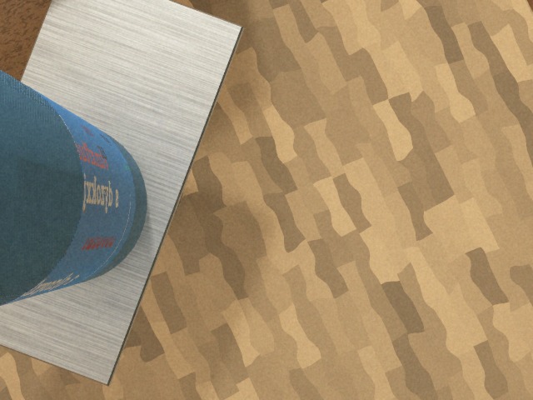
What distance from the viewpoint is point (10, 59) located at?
564mm

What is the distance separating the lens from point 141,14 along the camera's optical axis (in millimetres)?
448

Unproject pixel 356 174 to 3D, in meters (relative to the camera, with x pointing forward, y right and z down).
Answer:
(0.608, 0.068, -0.019)

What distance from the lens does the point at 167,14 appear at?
448 millimetres

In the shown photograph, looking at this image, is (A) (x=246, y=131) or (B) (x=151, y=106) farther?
(A) (x=246, y=131)

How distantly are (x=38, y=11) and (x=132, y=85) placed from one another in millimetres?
123

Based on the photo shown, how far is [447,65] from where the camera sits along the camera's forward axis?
61.1 cm

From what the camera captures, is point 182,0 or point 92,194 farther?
point 182,0

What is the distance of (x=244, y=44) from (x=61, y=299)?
0.260m

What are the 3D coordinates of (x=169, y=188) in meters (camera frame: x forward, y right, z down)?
(0.445, -0.054, -0.006)

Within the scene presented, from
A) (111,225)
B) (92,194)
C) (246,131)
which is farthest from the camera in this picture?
(246,131)

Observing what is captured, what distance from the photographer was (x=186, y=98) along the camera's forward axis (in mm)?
447

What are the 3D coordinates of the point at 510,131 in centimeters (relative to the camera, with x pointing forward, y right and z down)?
(60.9, 18.5, -5.2)

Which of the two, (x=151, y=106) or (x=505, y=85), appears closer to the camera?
(x=151, y=106)

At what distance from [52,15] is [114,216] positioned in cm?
15.5

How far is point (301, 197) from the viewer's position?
0.607 m

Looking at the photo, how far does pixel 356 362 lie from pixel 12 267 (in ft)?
1.338

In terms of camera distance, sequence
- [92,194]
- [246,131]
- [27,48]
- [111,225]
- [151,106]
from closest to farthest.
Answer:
[92,194], [111,225], [151,106], [27,48], [246,131]

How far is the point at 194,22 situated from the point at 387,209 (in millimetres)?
232

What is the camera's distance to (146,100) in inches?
17.58

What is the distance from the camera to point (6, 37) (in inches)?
20.73

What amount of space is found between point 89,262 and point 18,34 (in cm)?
25.0

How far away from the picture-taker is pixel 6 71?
57.7cm
